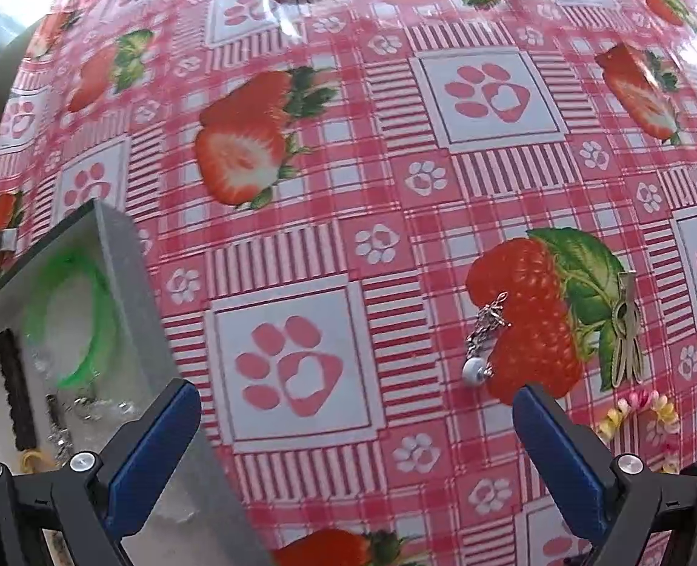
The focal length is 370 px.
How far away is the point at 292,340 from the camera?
16.5cm

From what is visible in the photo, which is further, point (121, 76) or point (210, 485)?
point (121, 76)

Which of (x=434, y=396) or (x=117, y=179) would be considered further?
(x=117, y=179)

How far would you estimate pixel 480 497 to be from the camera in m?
0.142

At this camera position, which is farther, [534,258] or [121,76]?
[121,76]

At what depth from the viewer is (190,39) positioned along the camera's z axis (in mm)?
213

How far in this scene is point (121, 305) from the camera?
5.58 inches

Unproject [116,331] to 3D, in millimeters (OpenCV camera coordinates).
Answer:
(-122, 26, 169)

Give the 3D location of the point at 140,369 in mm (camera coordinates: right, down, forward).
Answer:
(-87, 37, 136)

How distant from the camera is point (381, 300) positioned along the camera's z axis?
16.3cm

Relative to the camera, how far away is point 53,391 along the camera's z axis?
167 millimetres

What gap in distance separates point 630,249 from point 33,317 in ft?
1.138

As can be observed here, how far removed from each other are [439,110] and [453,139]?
0.019 meters

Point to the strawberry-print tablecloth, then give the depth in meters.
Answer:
[471, 200], 0.167 meters

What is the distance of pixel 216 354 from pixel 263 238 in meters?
0.060

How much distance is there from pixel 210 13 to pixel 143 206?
16.5 cm

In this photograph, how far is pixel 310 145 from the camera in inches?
7.14

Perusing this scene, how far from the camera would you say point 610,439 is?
134mm
